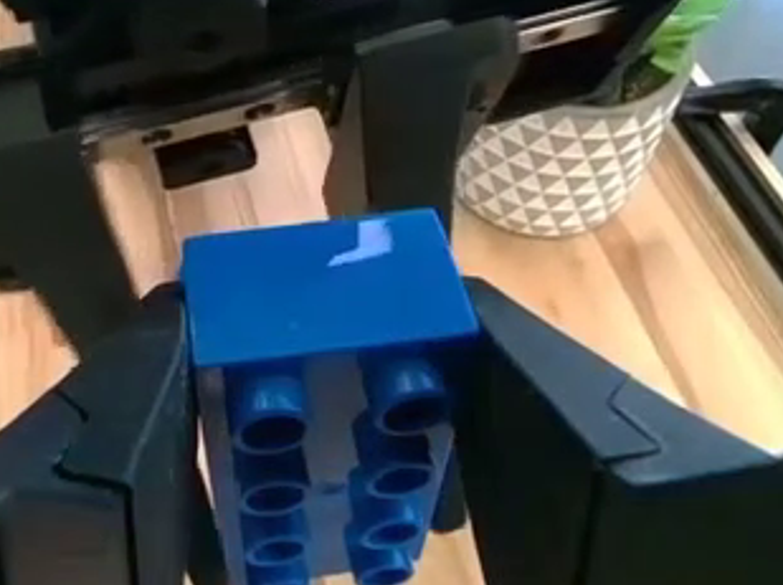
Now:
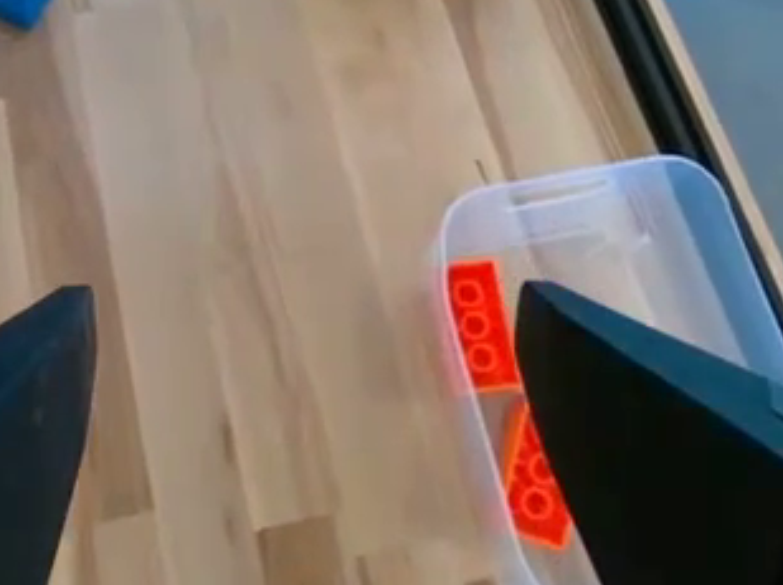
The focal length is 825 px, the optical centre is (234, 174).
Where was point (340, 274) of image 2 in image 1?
hidden
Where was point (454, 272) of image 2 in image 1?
hidden
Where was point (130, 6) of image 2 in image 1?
hidden
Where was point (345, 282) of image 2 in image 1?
hidden
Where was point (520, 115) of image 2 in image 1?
[711, 374]
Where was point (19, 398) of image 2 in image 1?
on the gripper
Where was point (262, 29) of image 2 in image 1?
hidden
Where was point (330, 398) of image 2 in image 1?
out of view
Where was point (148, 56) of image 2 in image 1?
hidden
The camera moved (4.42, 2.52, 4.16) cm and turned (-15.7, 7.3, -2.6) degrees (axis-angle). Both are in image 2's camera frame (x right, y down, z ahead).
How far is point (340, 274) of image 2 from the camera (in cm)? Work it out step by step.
In image 1: hidden, so can't triangulate
Depth ≈ 44.5 cm
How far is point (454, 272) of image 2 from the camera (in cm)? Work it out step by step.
In image 1: hidden, so can't triangulate
Depth ≈ 42.4 cm
